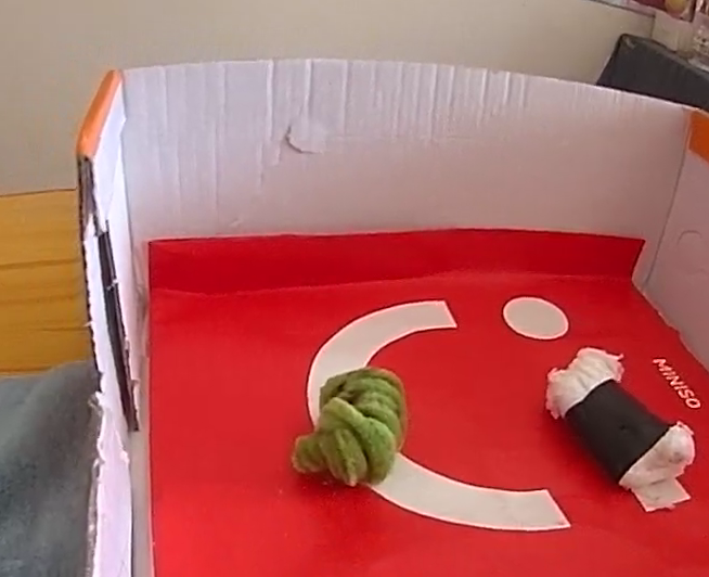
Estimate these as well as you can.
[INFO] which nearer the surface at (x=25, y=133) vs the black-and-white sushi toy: the black-and-white sushi toy
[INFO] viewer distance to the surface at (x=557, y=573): 189 mm
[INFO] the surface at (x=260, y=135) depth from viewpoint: 289 mm
